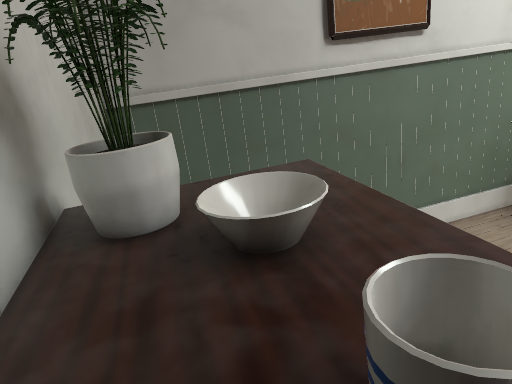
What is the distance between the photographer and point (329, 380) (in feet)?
0.799

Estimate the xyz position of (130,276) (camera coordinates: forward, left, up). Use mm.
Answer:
(407, 141, -95)

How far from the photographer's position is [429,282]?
0.200 meters

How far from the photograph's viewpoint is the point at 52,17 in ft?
1.422

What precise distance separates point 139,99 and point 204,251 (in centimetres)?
148.7

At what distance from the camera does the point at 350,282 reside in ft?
1.130

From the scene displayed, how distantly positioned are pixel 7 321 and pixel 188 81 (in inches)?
63.11

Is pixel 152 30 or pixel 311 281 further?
pixel 152 30

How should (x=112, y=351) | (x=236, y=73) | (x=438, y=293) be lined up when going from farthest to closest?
(x=236, y=73)
(x=112, y=351)
(x=438, y=293)

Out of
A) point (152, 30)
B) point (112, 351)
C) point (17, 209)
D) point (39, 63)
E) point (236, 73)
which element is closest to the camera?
point (112, 351)

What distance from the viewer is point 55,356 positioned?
29.9 centimetres

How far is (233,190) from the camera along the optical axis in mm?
496

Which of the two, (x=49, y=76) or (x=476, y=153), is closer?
(x=49, y=76)

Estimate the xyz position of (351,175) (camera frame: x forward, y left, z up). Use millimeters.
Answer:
(2234, -587, 101)

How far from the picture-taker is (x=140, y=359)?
284 mm

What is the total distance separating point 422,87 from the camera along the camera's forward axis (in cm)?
220.6

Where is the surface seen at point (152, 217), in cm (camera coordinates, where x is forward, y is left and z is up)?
(50.2, 14.3, -3.5)

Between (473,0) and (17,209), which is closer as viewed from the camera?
(17,209)

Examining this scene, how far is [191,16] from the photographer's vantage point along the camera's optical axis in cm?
172.7

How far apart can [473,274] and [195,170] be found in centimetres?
181.1

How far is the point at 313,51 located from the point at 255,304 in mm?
1855

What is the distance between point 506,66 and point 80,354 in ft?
9.387

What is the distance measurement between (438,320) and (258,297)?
17.0cm
